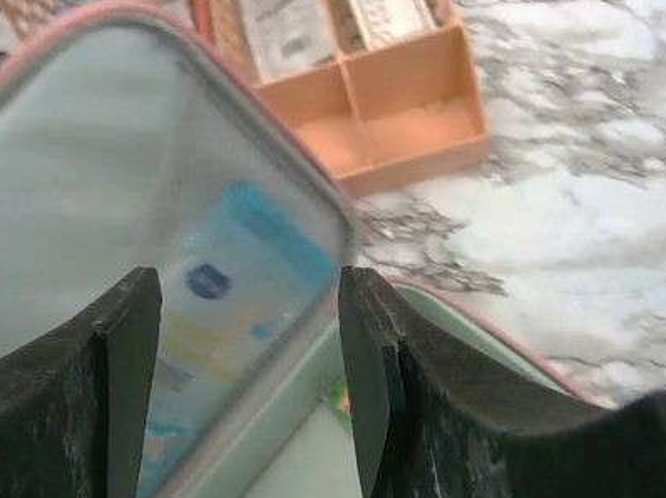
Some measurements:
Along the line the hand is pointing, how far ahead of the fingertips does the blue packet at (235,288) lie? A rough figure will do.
3in ahead.
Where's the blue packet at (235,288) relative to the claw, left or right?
Left, I think.
